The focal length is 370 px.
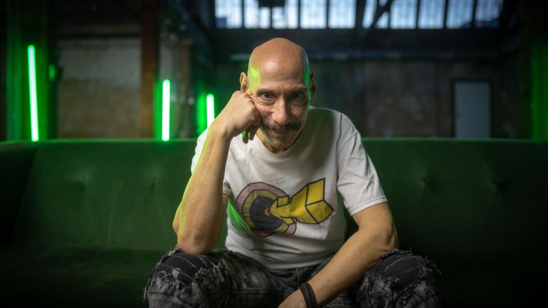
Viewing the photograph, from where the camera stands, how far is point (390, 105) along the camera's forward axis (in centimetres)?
1102

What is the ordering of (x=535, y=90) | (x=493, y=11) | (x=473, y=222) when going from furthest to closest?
(x=493, y=11)
(x=535, y=90)
(x=473, y=222)

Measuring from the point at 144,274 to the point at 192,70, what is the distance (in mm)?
8351

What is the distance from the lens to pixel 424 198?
1.73 meters

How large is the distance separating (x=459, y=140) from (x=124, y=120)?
10.7 metres

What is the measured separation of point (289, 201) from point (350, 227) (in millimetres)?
536

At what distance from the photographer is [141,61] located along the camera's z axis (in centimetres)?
572

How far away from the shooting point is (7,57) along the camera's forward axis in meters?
3.04

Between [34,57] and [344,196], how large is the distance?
304cm

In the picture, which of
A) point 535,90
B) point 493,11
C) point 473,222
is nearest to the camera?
point 473,222

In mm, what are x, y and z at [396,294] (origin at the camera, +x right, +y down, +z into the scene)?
(307, 355, 936)

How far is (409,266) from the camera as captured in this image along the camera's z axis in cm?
96

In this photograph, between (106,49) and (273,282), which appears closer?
(273,282)

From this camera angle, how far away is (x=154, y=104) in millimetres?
5594

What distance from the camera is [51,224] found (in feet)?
5.90

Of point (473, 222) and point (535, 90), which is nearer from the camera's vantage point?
point (473, 222)

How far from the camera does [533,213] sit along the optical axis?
5.64 feet

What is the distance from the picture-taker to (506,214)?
1.71m

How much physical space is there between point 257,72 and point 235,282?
0.64 metres

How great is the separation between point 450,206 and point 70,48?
39.5ft

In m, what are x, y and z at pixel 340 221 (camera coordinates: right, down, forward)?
(0.23, 0.24, 1.30)

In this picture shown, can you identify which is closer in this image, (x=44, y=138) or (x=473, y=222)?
(x=473, y=222)

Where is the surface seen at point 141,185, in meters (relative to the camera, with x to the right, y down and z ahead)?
(-0.64, 0.15, 1.80)
